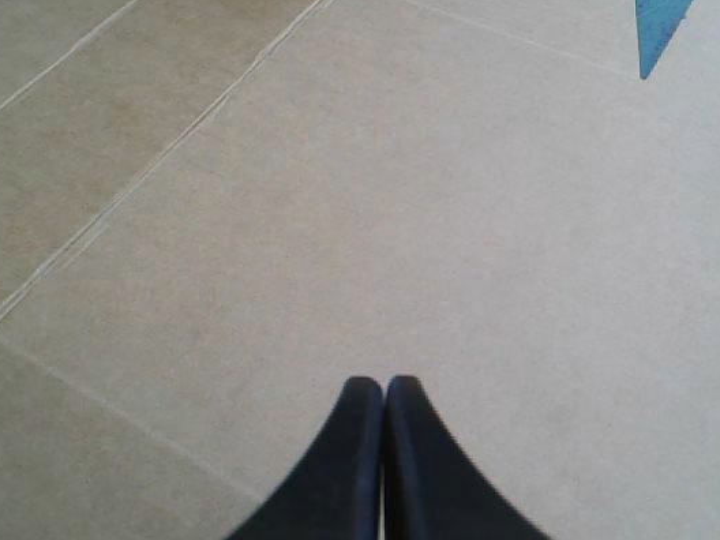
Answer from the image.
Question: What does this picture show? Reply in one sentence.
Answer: It shows a pale, speckled tiled surface with light lines across it, a pair of dark gripper fingers at the bottom edge, and part of a flat blue item at the top right.

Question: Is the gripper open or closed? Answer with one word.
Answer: Closed

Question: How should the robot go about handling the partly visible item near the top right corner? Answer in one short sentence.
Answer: Move the camera to see all of it first, then grip it gently by an edge.

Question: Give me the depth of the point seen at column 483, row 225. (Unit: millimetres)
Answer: 307 millimeters

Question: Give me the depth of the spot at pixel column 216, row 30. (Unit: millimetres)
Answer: 377 millimeters

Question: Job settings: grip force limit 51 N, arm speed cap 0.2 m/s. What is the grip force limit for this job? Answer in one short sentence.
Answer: The grip force limit is 51 N.

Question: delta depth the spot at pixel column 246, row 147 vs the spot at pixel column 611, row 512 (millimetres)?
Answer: 89 millimeters

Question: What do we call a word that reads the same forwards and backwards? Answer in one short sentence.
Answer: It is called a palindrome.

